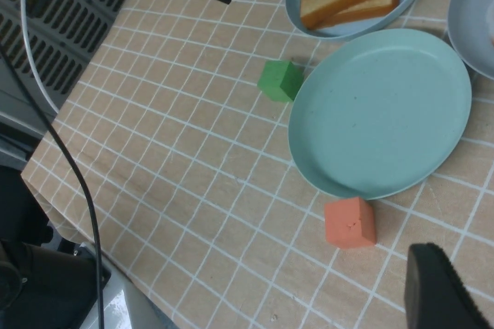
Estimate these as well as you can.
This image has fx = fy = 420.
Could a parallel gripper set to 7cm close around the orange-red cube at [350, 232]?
Yes

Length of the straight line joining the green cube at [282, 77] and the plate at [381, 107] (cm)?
11.8

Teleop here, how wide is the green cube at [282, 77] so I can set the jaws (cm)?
4.7

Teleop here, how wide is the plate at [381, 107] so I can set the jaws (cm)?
18.5

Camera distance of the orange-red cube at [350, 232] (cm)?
35.9

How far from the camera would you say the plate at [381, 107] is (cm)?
42.8

